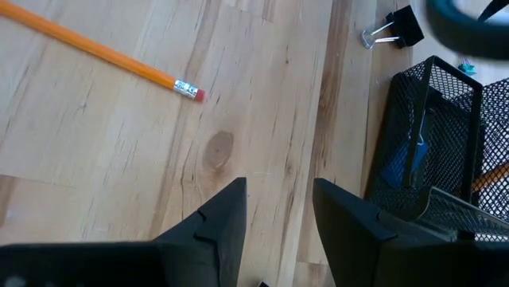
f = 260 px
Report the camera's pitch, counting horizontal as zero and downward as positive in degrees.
~71°
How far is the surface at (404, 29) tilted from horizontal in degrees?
~21°
